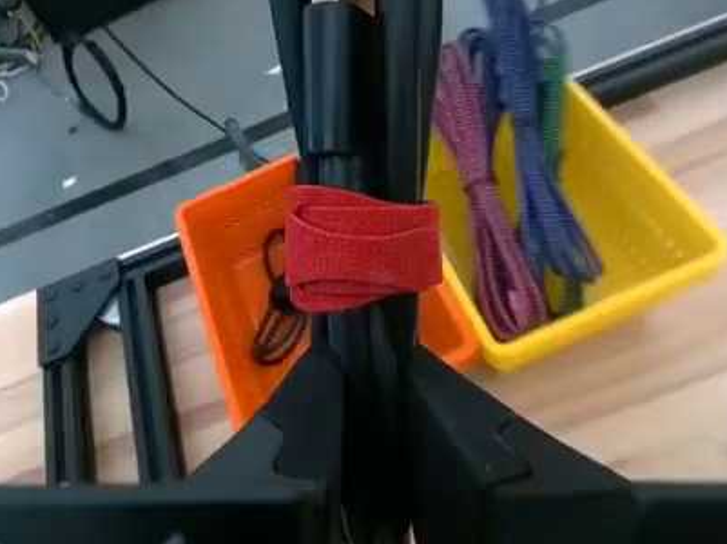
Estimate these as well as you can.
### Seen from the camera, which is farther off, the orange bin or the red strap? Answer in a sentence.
It's the orange bin.

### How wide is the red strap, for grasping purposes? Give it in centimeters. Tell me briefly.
Looks like 1.7 cm.

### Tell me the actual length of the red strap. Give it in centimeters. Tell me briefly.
2.4 cm, roughly.

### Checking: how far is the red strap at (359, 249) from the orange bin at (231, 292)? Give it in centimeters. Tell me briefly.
Roughly 26.7 cm.

